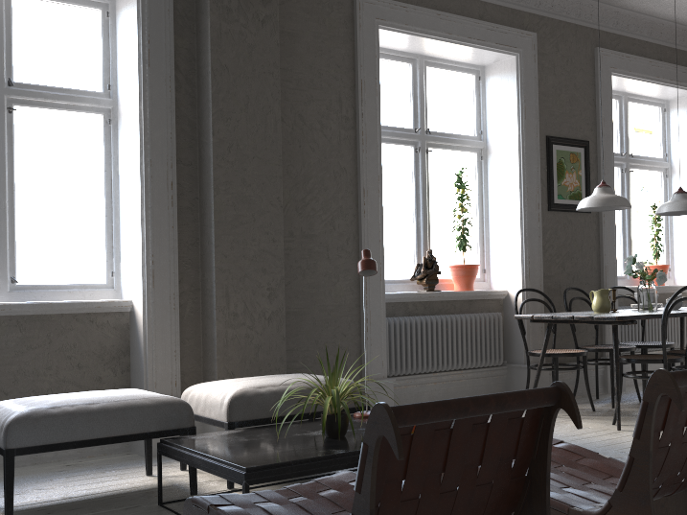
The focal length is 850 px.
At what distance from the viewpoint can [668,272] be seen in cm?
836

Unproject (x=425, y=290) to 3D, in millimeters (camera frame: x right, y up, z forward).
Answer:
(626, -247, 6410)

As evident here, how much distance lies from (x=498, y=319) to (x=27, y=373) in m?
3.55

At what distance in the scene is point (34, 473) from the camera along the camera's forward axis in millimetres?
4547

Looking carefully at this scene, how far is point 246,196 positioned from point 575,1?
3.59m

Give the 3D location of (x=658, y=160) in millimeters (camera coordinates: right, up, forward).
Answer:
(3142, 965, 8345)

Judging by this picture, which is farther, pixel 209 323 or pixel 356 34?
pixel 356 34

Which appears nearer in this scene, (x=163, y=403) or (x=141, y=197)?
(x=163, y=403)

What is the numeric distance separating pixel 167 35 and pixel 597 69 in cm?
389

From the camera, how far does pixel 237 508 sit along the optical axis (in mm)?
2207

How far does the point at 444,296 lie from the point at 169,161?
241 cm

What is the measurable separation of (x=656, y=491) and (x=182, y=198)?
3512 mm

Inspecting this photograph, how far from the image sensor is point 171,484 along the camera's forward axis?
417 cm

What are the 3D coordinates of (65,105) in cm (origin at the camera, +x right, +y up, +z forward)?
(-166, 90, 518)

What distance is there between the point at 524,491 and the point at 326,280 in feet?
12.4

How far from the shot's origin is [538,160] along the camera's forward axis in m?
6.79

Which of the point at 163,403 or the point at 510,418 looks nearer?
the point at 510,418

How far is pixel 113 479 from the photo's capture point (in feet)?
14.2

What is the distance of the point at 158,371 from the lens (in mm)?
4976

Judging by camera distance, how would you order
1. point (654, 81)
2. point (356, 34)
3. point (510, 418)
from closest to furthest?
point (510, 418) < point (356, 34) < point (654, 81)

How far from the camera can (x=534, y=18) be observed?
6877mm

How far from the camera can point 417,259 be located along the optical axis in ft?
21.7

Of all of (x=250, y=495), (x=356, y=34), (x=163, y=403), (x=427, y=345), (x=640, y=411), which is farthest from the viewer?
(x=427, y=345)
